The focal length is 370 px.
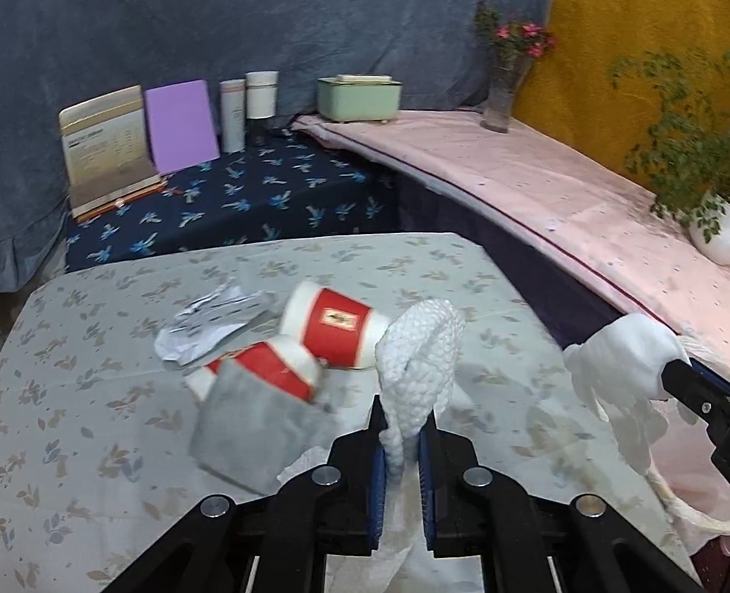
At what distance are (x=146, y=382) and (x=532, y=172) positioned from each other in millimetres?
787

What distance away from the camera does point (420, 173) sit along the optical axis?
63.4 cm

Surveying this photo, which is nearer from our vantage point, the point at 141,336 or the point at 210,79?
the point at 141,336

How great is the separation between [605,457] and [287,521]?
0.968 feet

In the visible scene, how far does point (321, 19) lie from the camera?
0.75 metres

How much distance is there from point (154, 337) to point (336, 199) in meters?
0.50

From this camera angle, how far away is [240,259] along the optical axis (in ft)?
1.42

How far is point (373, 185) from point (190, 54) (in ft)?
1.89

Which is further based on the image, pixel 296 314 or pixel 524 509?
pixel 296 314

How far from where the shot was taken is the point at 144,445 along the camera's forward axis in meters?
0.23

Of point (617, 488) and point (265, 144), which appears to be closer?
point (617, 488)

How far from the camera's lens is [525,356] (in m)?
0.33

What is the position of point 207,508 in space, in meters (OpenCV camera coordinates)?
(-0.036, 0.045, 0.065)

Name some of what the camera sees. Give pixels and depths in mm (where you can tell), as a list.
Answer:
- green box [359,96]: 796 mm
- potted plant [721,221]
- flower vase [505,84]: 936 mm
- floral table [74,459]
- white knitted cloth [419,357]
- grey cloth [252,429]: 226 mm

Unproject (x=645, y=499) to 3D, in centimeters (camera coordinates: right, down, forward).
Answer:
(22.8, 16.9, 20.1)

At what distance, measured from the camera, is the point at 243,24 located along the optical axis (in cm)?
67.5

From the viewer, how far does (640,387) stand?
16.2cm

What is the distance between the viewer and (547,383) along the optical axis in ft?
1.00
